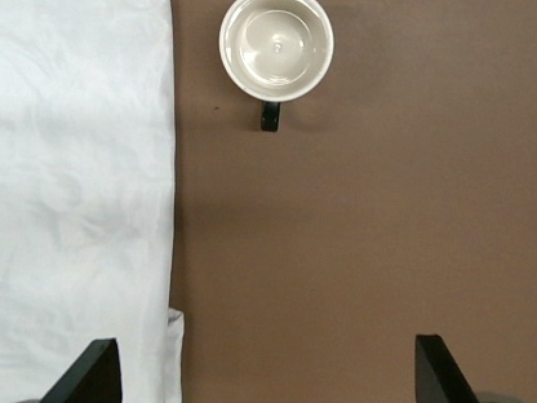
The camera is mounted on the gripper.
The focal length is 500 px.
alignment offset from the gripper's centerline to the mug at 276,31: 1 centimetre to the left and 15 centimetres up.
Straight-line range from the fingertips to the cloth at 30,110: 44 centimetres.
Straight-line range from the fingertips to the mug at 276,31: 37 centimetres.
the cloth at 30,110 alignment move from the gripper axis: 26 centimetres to the left and 7 centimetres up.
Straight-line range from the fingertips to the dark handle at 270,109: 32 centimetres.
